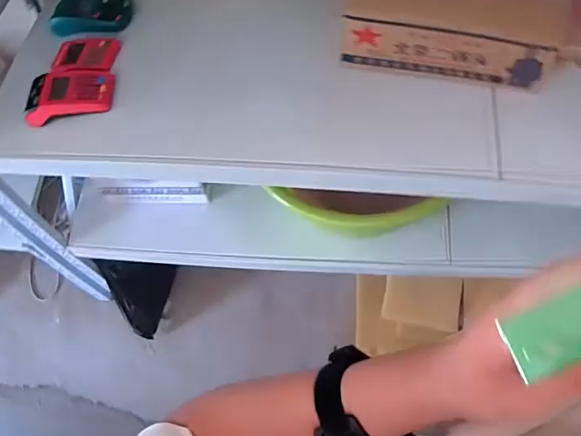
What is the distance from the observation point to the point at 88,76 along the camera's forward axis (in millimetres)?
782

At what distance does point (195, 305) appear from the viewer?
1.50 meters

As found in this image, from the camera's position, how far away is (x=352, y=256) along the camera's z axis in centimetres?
114.9

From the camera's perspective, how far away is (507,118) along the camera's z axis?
0.74 metres

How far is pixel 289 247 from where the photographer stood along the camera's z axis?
113.5 centimetres

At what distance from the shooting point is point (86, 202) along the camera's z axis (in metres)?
1.16

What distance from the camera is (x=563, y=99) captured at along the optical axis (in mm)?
725

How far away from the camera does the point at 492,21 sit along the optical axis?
2.067 feet
